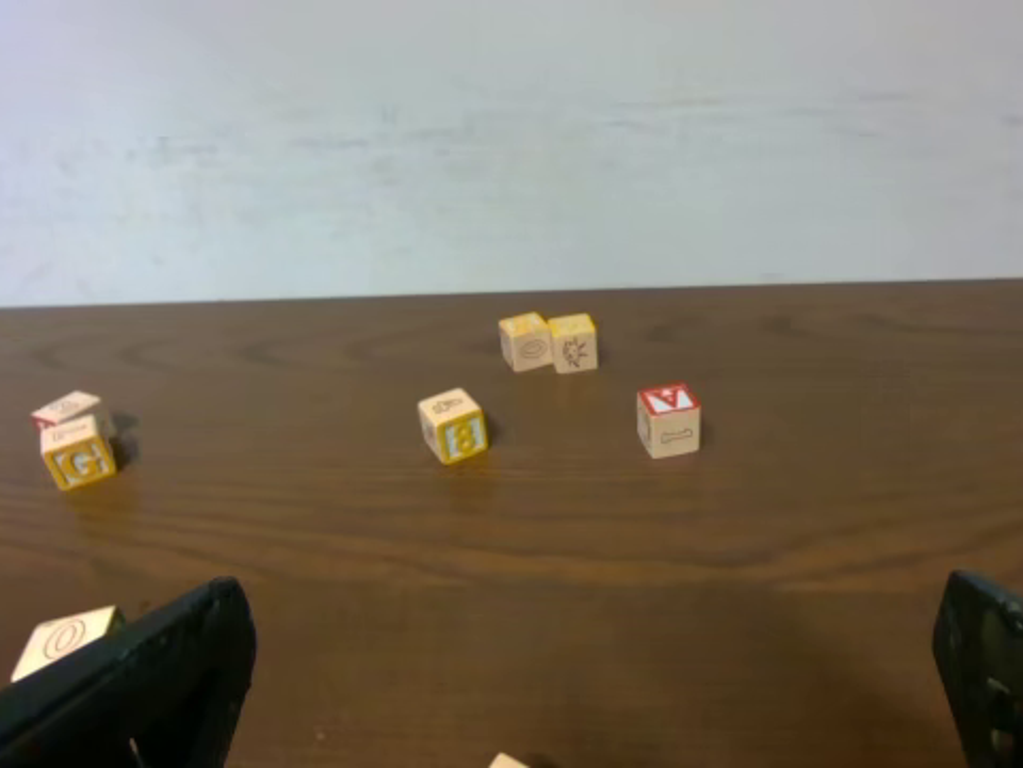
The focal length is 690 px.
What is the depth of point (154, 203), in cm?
61.5
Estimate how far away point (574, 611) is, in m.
0.311
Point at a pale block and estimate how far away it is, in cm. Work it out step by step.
Location: (77, 451)
Endpoints: (66, 424), (87, 482)
Size in the image = √((87 - 66)² + (482 - 424)²) = 62 px
True size ≈ 3.7 cm
Depth = focal length × true size / size in the image = 690 × 3.7 / 62 = 41.2 cm
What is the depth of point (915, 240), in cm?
56.5
